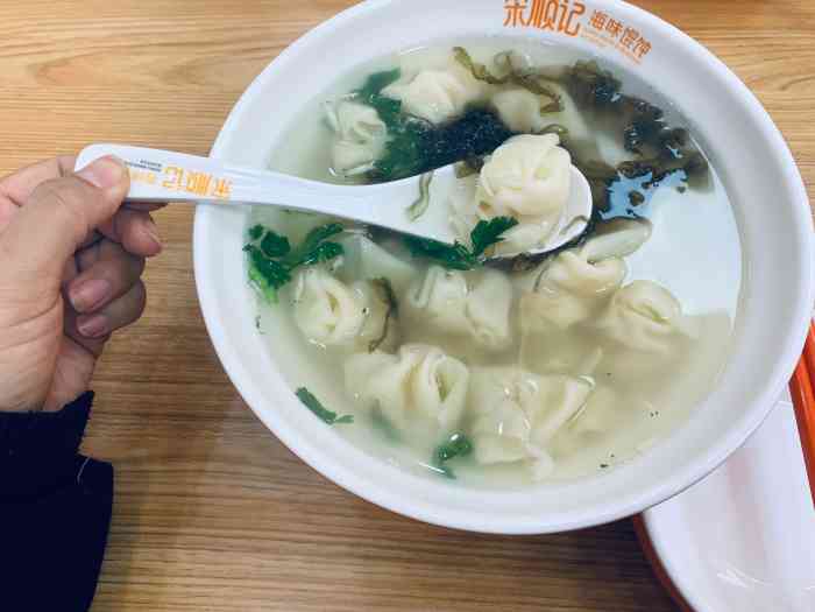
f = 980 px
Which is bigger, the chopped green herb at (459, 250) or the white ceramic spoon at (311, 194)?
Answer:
I'd go with the white ceramic spoon.
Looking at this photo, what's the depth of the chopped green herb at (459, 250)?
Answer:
33.9 centimetres from the camera.
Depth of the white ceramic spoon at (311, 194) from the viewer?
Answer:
Maybe 32.8 centimetres.
